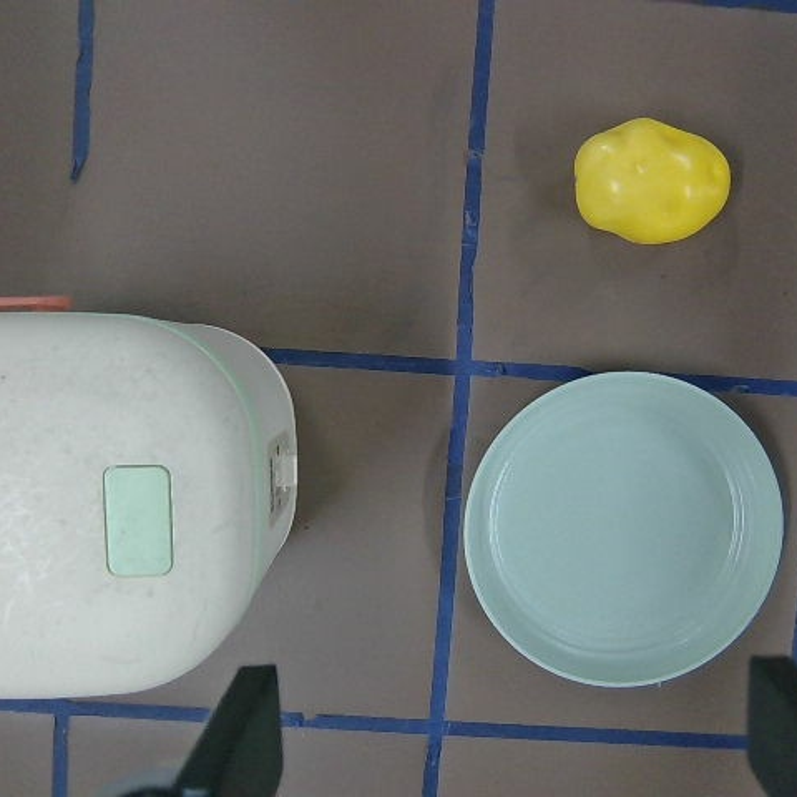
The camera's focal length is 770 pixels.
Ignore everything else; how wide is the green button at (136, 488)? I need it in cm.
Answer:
I'd put it at 2.5 centimetres.
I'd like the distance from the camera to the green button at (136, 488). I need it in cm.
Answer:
30.7 centimetres from the camera.
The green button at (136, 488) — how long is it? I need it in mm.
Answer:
44 millimetres end to end.
